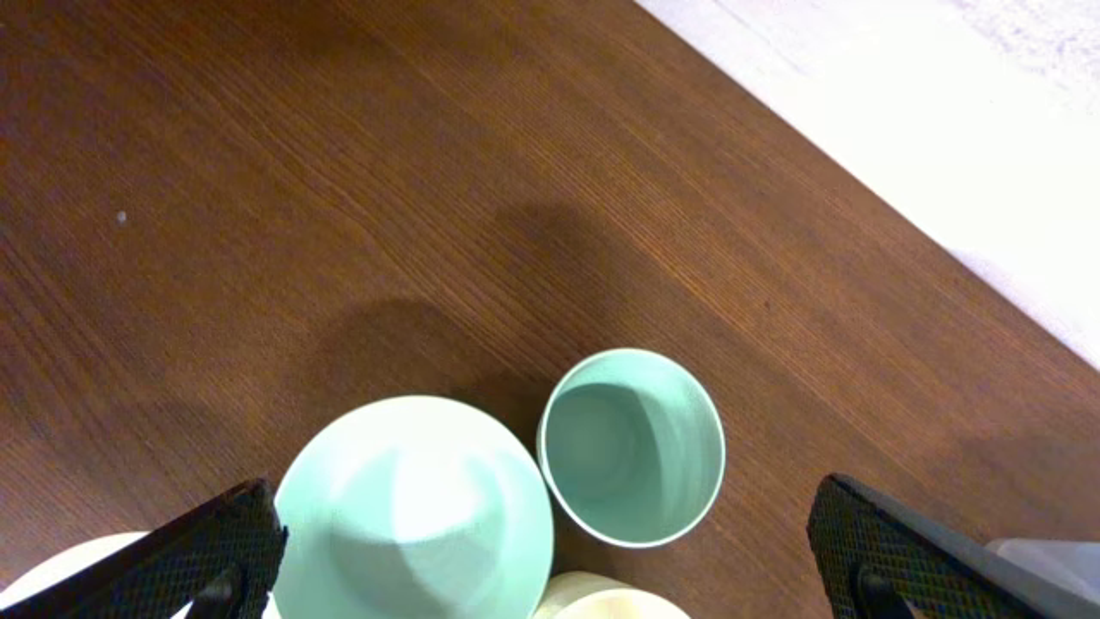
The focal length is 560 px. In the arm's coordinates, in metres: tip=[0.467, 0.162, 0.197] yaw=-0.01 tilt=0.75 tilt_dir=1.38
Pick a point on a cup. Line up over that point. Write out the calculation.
Cup: pixel (631, 444)
Going straight down, the gripper lands at: (483, 481)
Error right in the image: about 0.080 m
Error up in the image: about 0.020 m
Image right, in the arm's axes = (cos(yaw), sin(yaw)) = (cos(-0.01), sin(-0.01)) = (1.000, -0.010)
Image up, in the arm's axes = (-sin(yaw), cos(yaw)) = (0.010, 1.000)
Move = error right * image right + error up * image up = 0.080 * (1.000, -0.010) + 0.020 * (0.010, 1.000) = (0.080, 0.019) m
Goal = tip + move = (0.467, 0.162) + (0.080, 0.019) = (0.547, 0.181) m
Length of the move = sqrt(0.080^2 + 0.019^2) = 0.082 m
Lined up before moving (within 0.02 m)? 0.082 >= 0.02, so no
